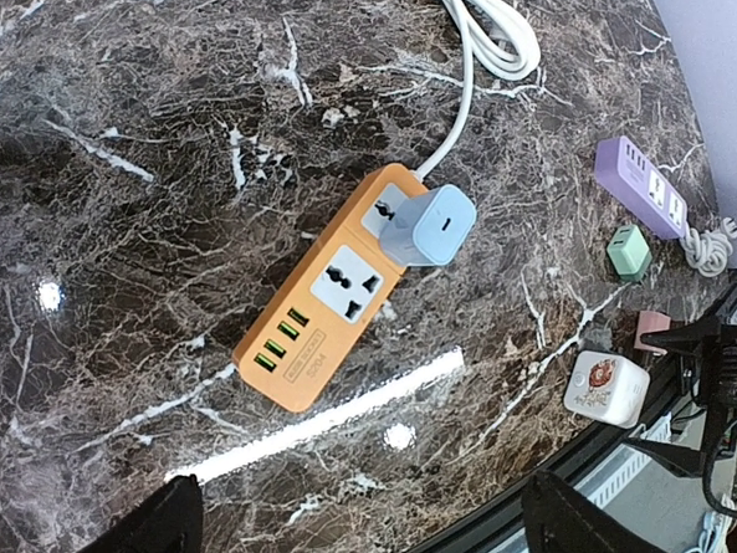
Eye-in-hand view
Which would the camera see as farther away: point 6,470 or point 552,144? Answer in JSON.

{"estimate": "point 552,144"}

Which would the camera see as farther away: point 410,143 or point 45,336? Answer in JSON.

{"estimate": "point 410,143"}

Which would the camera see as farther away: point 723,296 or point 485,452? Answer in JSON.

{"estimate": "point 723,296"}

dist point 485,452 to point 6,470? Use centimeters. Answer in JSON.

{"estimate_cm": 35.6}

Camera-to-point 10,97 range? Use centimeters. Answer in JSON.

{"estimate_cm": 18.6}

